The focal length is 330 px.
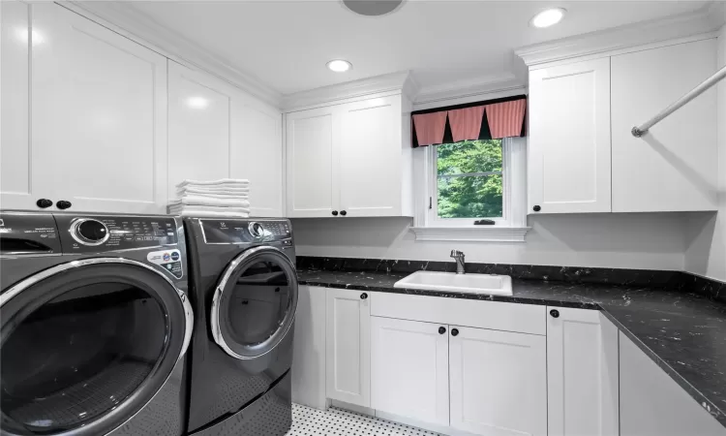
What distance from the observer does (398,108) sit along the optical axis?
2.27 m

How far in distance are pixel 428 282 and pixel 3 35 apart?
244cm

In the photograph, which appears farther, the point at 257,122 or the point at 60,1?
the point at 257,122

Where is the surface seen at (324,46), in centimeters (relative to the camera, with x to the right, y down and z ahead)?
(-22, -97, 187)

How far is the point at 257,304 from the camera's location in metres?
1.66

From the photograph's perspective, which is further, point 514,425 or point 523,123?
point 523,123

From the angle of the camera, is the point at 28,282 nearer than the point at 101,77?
Yes

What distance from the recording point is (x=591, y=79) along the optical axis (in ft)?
5.91

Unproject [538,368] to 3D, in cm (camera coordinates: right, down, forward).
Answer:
(86, 74, 162)

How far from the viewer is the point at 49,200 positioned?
1.31 metres

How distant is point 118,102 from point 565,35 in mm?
2297

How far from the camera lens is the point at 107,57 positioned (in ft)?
4.96

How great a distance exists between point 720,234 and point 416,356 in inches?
63.5

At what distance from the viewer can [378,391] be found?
196cm

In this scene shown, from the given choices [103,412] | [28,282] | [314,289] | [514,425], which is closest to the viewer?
[28,282]

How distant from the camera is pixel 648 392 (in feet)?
4.19

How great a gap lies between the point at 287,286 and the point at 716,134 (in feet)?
7.55

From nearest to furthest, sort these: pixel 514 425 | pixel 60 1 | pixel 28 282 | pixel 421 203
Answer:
1. pixel 28 282
2. pixel 60 1
3. pixel 514 425
4. pixel 421 203

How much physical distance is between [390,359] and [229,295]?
1.00m

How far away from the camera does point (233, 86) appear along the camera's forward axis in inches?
86.7

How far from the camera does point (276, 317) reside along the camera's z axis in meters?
1.78

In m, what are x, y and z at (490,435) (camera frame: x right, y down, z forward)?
(0.67, 1.14, 1.72)

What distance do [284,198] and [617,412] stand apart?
2.36 meters
